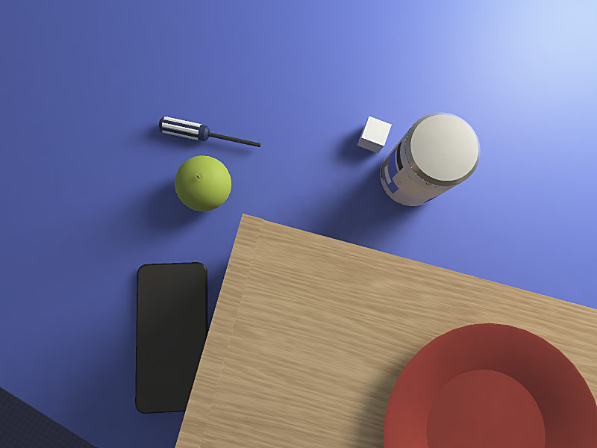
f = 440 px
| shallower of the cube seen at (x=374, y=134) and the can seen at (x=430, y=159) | The can |
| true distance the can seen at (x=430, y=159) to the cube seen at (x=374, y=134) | 10.4 cm |
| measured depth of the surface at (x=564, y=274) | 51.8 cm |
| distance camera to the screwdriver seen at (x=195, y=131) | 50.1 cm |
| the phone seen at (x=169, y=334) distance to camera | 47.6 cm |
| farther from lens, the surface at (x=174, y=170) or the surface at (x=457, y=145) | The surface at (x=174, y=170) |
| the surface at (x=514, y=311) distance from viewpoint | 32.2 cm |
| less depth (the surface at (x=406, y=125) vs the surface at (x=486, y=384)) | The surface at (x=486, y=384) |
